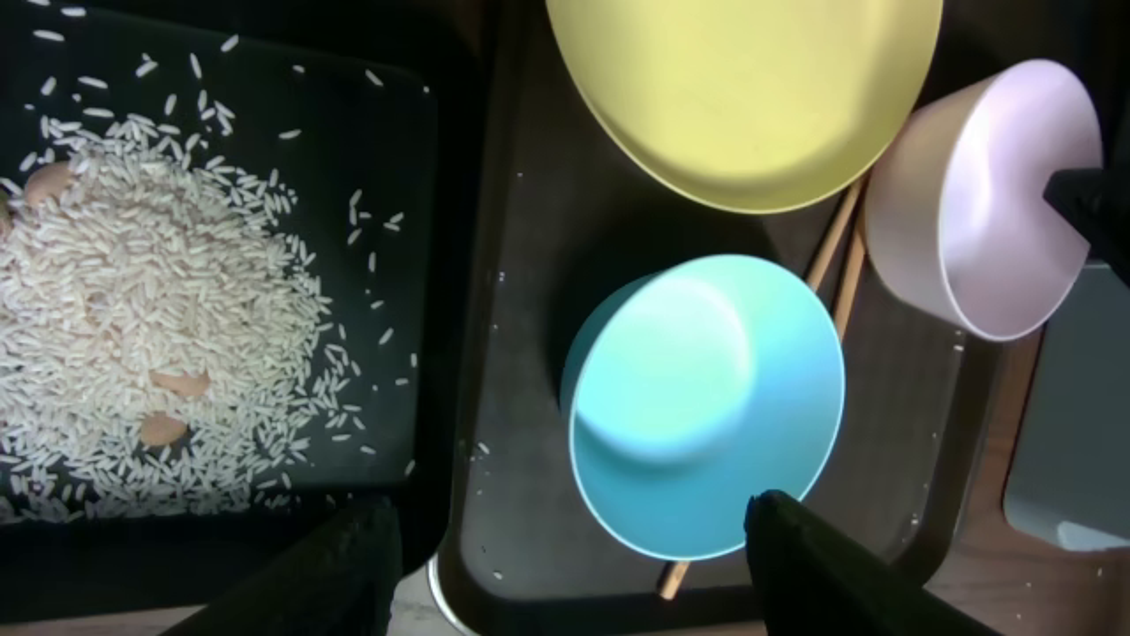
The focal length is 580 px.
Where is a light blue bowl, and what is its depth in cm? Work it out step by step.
Pixel: (703, 373)
Opposite edges: (681, 265), (731, 550)
Apparent size = √((731 - 681)² + (550 - 265)²) = 289 px
Physical size ≈ 11.6 cm
Distance = focal length × physical size / apparent size = 580 × 11.6 / 289 = 23.3 cm
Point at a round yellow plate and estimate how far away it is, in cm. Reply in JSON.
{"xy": [751, 94], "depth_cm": 24.7}
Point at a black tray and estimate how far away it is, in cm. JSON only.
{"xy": [391, 143], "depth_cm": 20.6}
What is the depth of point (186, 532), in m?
0.202
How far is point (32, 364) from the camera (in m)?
0.180
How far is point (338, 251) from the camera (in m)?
0.206
